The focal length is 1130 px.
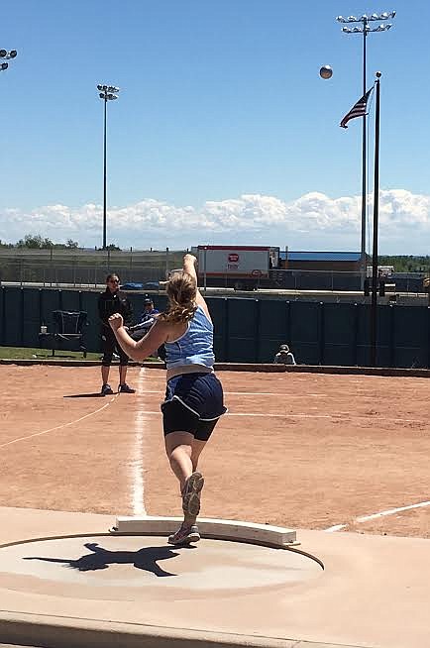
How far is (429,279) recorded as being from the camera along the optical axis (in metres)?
42.3

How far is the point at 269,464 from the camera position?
11.1m

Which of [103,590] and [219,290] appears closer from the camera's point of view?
[103,590]

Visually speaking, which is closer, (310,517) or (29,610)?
(29,610)

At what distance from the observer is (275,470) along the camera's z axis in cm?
1079

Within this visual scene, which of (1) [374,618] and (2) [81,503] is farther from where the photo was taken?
(2) [81,503]

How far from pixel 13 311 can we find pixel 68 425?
1072 inches

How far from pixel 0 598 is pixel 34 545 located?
1.31 meters

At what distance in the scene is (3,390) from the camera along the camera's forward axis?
1752 cm

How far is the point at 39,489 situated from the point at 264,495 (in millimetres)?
1930

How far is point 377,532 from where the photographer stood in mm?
8031

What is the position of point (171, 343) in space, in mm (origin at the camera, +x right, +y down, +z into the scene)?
(-265, 119, 6941)

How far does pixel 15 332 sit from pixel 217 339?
8.86 meters

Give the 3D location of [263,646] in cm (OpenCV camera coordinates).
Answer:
(22, 147, 513)

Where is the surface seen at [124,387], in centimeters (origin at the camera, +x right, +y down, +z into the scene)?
(-134, 95, 1672)

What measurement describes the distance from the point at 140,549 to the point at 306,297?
46423mm

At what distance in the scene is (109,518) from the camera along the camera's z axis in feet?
26.5

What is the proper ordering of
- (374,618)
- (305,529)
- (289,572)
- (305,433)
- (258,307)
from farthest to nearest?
(258,307) → (305,433) → (305,529) → (289,572) → (374,618)

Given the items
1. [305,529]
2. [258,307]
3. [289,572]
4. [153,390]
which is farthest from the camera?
[258,307]

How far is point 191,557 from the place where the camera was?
691cm

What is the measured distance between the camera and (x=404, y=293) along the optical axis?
60.8 metres

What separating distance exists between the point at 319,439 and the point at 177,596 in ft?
23.4

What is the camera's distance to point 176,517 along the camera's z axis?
7820 mm
